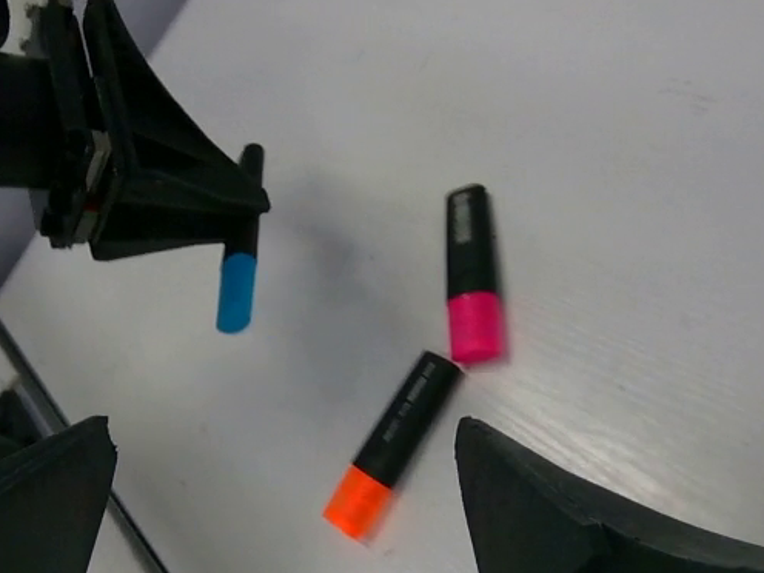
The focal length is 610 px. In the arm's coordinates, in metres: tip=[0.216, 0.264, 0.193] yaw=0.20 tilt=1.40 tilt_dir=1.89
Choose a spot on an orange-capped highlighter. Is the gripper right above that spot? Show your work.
Orange-capped highlighter: at (356, 507)
Spot straight below the gripper: (517, 545)
Gap right in the picture ≈ -0.073 m
Gap up in the picture ≈ 0.025 m
Picture right, in the arm's axes = (cos(yaw), sin(yaw)) = (cos(0.20), sin(0.20)) = (0.980, 0.199)
Picture up, in the arm's axes = (-sin(yaw), cos(yaw)) = (-0.199, 0.980)
Move = gap right × picture right + gap up × picture up = -0.073 × (0.980, 0.199) + 0.025 × (-0.199, 0.980) = (-0.077, 0.010) m
New position = tip + move = (0.216, 0.264) + (-0.077, 0.010) = (0.139, 0.274) m
Length of the move = √((-0.077)² + 0.010²) = 0.078 m
Lined up (within 0.02 m)? 0.078 ≥ 0.02, so no
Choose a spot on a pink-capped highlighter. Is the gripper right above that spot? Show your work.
Pink-capped highlighter: at (475, 313)
Spot straight below the gripper: (517, 545)
Gap right in the picture ≈ 0.003 m
Gap up in the picture ≈ 0.112 m
Picture right, in the arm's axes = (cos(yaw), sin(yaw)) = (cos(0.20), sin(0.20)) = (0.980, 0.199)
Picture up, in the arm's axes = (-sin(yaw), cos(yaw)) = (-0.199, 0.980)
Move = gap right × picture right + gap up × picture up = 0.003 × (0.980, 0.199) + 0.112 × (-0.199, 0.980) = (-0.019, 0.110) m
New position = tip + move = (0.216, 0.264) + (-0.019, 0.110) = (0.197, 0.374) m
Length of the move = √((-0.019)² + 0.110²) = 0.112 m
Lined up (within 0.02 m)? 0.112 ≥ 0.02, so no
